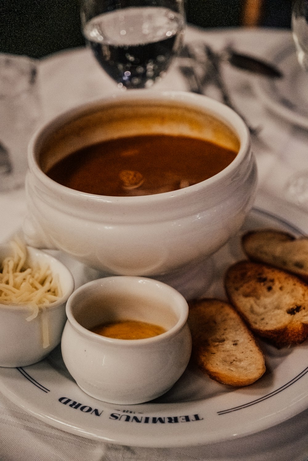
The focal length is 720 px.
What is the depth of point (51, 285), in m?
0.391
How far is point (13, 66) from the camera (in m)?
0.548
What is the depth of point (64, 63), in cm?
68.1
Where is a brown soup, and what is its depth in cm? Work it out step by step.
Position in the image: (142, 165)
Edge pixels: (46, 173), (234, 156)
Span in the image = sqrt((234 - 46)^2 + (173 - 156)^2) = 189 px
Actual span: about 11.5 cm
Depth = focal length * actual span / span in the image = 720 * 11.5 / 189 = 43.8 cm
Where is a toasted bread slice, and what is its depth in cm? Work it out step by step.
Position in the image: (224, 343)
Edge pixels: (195, 301), (250, 383)
Span in the image = sqrt((250 - 195)^2 + (383 - 301)^2) = 99 px
Actual span: about 5.3 cm
Depth = focal length * actual span / span in the image = 720 * 5.3 / 99 = 38.5 cm
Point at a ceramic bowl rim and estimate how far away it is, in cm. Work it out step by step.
Position in the image: (144, 96)
Edge pixels: (27, 154), (247, 128)
Span in the image = sqrt((247 - 27)^2 + (154 - 128)^2) = 222 px
Actual span: about 13.4 cm
Depth = focal length * actual span / span in the image = 720 * 13.4 / 222 = 43.5 cm
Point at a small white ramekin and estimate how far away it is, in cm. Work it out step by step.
Position in the image: (126, 356)
Edge pixels: (101, 400), (151, 279)
Span in the image = sqrt((151 - 101)^2 + (400 - 279)^2) = 131 px
Actual span: about 6.5 cm
Depth = focal length * actual span / span in the image = 720 * 6.5 / 131 = 35.7 cm
